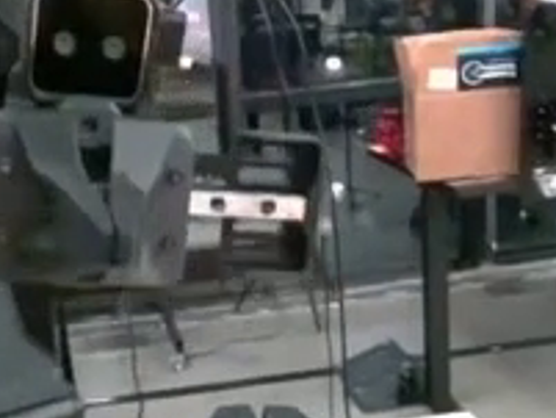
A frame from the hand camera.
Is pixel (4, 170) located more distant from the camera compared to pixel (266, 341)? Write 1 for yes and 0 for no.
0
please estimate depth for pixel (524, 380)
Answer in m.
approximately 3.04 m
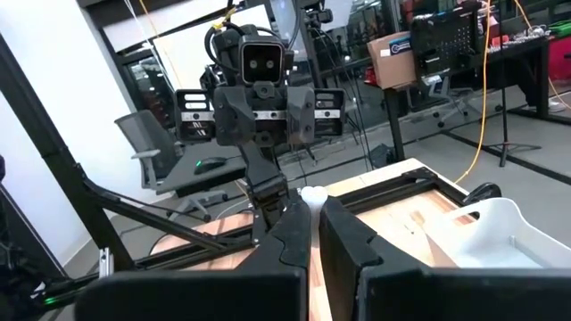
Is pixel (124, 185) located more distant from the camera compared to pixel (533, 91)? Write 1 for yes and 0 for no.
1
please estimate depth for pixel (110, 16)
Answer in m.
approximately 3.13 m
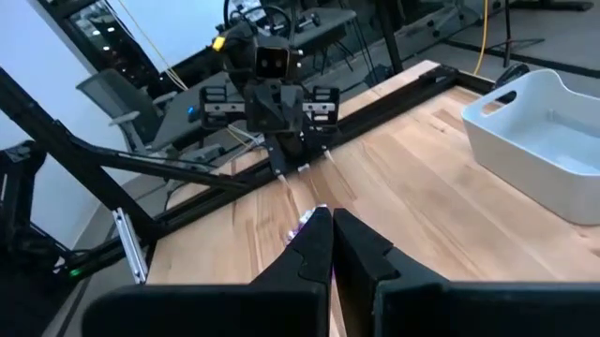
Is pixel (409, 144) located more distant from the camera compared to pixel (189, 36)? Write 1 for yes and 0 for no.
0
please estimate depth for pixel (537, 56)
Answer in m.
approximately 2.12 m
